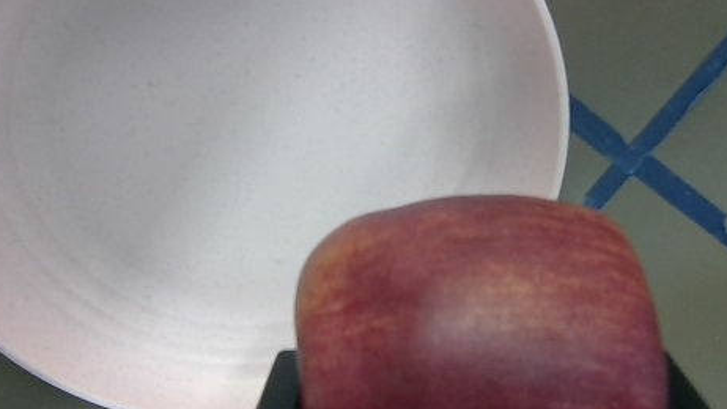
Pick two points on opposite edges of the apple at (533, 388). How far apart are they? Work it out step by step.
Actual size ≈ 5.9 cm
Edges: (303, 404), (666, 379)
Apparent size = sqrt((666 - 303)^2 + (404 - 379)^2) = 364 px
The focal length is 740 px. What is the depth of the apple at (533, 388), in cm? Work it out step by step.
Depth = focal length * actual size / apparent size = 740 * 5.9 / 364 = 12.0 cm
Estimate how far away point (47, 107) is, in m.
0.222
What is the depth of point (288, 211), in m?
0.255
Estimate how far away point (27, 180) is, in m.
0.229
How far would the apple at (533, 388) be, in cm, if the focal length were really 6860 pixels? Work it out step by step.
Depth = focal length * actual size / apparent size = 6860 * 5.9 / 364 = 111.2 cm
